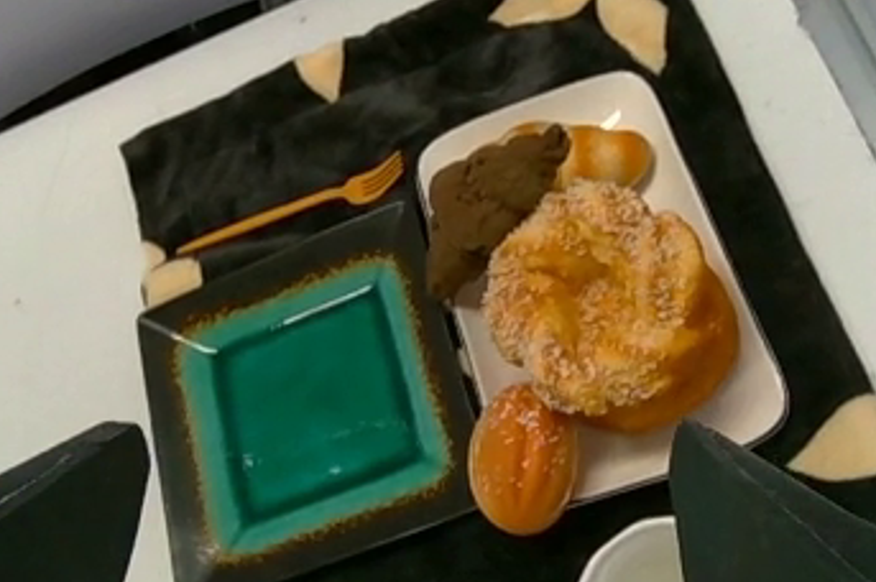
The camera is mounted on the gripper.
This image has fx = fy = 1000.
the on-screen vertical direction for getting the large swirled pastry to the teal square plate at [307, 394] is down
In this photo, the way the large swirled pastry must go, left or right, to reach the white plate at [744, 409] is right.
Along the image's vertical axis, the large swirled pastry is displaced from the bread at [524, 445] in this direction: up.
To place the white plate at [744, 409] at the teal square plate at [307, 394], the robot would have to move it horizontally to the left in the image.
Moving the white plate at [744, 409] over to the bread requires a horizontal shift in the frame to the left.
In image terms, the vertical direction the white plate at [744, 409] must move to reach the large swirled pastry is up.
